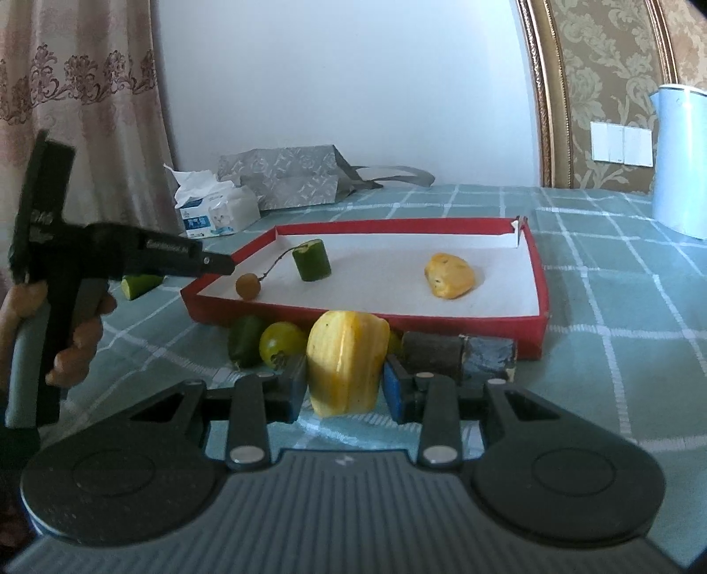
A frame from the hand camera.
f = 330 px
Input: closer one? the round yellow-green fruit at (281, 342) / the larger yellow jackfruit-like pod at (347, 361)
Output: larger yellow jackfruit-like pod
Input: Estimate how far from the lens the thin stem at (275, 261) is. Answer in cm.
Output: 41.2
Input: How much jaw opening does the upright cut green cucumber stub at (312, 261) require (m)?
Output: 0.034
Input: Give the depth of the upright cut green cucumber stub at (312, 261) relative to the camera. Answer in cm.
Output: 33.5
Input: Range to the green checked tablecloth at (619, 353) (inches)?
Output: 6.6
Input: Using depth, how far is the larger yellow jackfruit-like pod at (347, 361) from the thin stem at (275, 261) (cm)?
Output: 30.8
